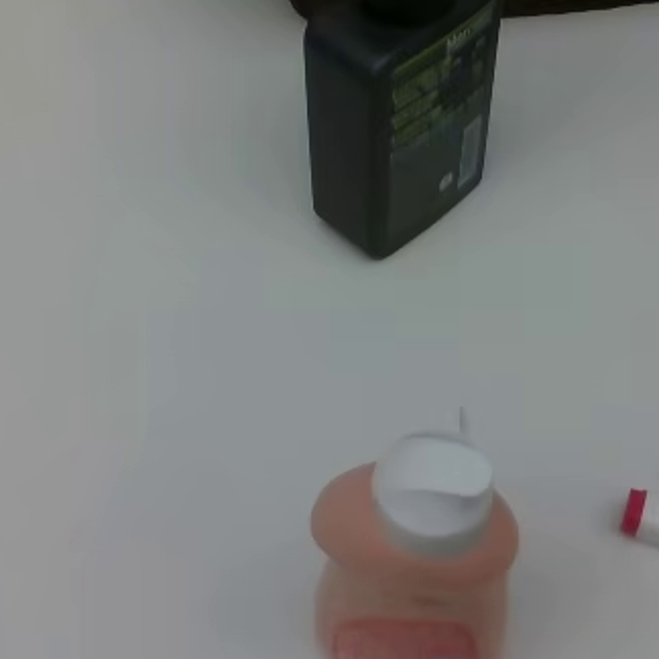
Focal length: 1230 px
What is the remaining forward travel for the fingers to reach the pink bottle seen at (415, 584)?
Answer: 5.8 inches
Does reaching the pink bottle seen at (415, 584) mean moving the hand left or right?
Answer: right
